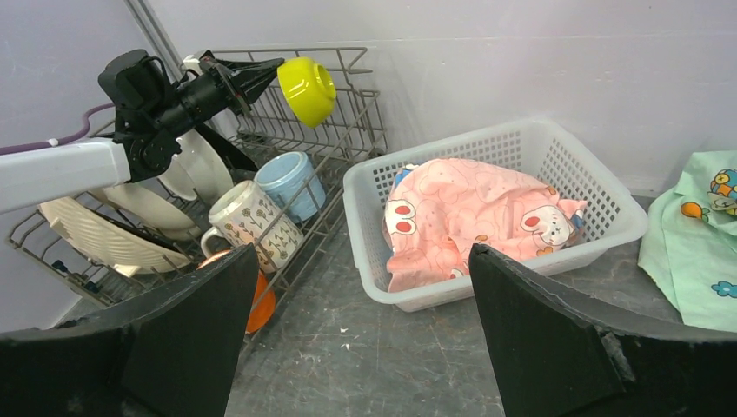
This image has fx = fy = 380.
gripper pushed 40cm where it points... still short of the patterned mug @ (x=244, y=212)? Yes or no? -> no
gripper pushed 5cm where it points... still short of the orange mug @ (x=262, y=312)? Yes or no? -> yes
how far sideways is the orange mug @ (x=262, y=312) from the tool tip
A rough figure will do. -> 0.14m left
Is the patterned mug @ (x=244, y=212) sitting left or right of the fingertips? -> left
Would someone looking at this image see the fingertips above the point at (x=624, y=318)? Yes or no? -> yes
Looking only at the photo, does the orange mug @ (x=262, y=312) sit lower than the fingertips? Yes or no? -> yes
